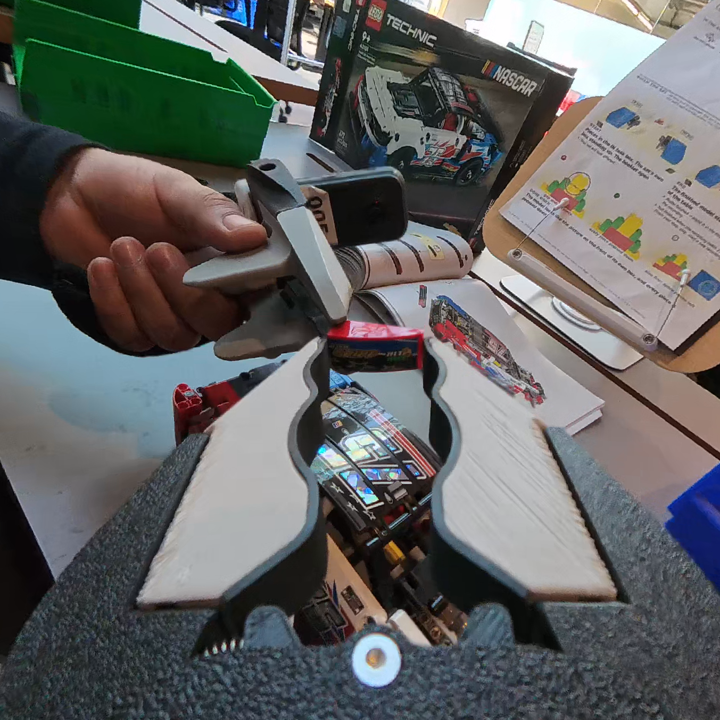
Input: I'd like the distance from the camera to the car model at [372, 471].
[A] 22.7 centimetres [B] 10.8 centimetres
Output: [A] 22.7 centimetres
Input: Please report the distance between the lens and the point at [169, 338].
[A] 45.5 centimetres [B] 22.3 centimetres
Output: [B] 22.3 centimetres
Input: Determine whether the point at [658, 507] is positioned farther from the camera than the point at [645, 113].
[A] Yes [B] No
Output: [B] No
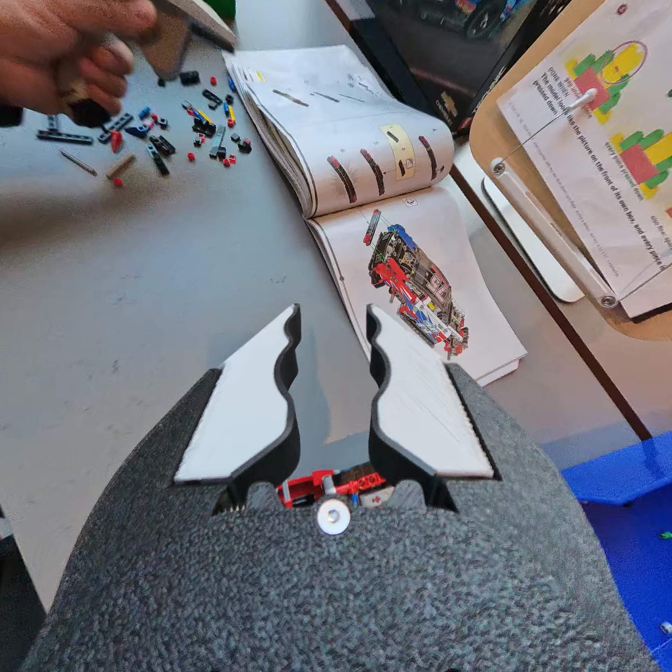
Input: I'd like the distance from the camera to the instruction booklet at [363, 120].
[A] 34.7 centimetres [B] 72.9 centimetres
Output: [A] 34.7 centimetres
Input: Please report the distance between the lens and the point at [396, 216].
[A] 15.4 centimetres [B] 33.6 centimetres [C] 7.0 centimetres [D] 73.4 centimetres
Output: [B] 33.6 centimetres
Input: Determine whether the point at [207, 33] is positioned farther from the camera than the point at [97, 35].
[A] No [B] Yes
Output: [B] Yes
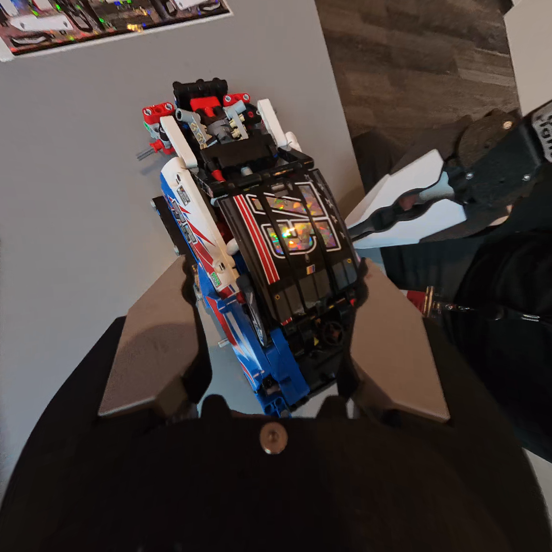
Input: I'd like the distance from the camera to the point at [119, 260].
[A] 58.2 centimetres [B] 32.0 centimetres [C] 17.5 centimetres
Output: [C] 17.5 centimetres
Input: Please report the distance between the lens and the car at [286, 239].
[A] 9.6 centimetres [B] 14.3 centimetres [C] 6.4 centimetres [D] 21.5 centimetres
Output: [B] 14.3 centimetres
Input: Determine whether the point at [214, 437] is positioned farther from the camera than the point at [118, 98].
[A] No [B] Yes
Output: [A] No
